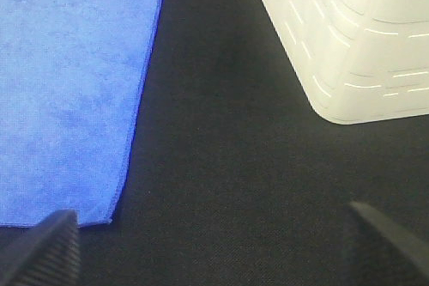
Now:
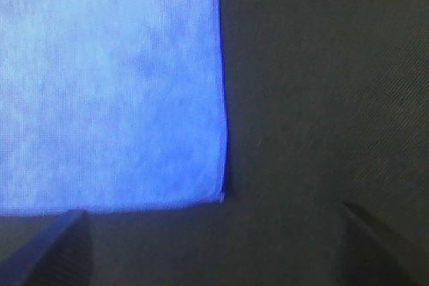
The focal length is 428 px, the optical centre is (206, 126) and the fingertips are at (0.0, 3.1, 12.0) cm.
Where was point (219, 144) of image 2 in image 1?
[116, 186]
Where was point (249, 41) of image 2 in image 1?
[158, 121]
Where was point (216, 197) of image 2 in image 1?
[105, 221]
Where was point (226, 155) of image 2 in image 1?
[120, 195]
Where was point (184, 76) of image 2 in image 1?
[101, 134]
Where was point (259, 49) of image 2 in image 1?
[164, 127]
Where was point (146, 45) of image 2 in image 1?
[75, 105]
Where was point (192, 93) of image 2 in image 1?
[104, 147]
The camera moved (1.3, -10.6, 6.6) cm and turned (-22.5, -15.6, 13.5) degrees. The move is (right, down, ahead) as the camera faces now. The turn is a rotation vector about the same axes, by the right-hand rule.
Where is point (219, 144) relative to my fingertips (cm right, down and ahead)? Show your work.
In image 1: (116, 186)
Lens distortion: small
Without the rotation = (116, 186) rotated by (22.5, 15.6, -13.5) degrees = (230, 22)
Shift in y = 22 - 144 = -122 px
Pixels from centre = 22 - 126 = -104 px
Depth = (focal length * move down - pixels from centre * move ahead) / shift = (428 * (-10.6) - (-104) * 6.6) / (-122) = (-4536.8 - (-686.4)) / (-122) = -3850.4 / (-122) = 31.6 cm
Right of the camera = (x - centre x) * depth / focal length = (219 - 206) * 31.6 / 428 = 1.0 cm
Down from the camera = (y - centre y) * depth / focal length = (144 - 126) * 31.6 / 428 = 1.3 cm
From the fingertips = (right, down, depth) - fingertips = (1.0, 1.3, 31.6) - (0.0, 3.1, 12.0) = (1.0, -1.8, 19.6) cm
Would the fingertips close on that exact spot? no
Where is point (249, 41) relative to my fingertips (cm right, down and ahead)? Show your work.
In image 1: (158, 121)
Lens distortion: small
Without the rotation = (158, 121) rotated by (22.5, 15.6, -13.5) degrees = (255, -59)
Shift in y = -59 - 41 = -100 px
Pixels from centre = -59 - 126 = -185 px
Depth = (focal length * move down - pixels from centre * move ahead) / shift = (428 * (-10.6) - (-185) * 6.6) / (-100) = (-4536.8 - (-1221)) / (-100) = -3315.8 / (-100) = 33.2 cm
Right of the camera = (x - centre x) * depth / focal length = (249 - 206) * 33.2 / 428 = 3.3 cm
Down from the camera = (y - centre y) * depth / focal length = (41 - 126) * 33.2 / 428 = -6.6 cm
From the fingertips = (right, down, depth) - fingertips = (3.3, -6.6, 33.2) - (0.0, 3.1, 12.0) = (3.3, -9.7, 21.2) cm
Would the fingertips close on that exact spot? no
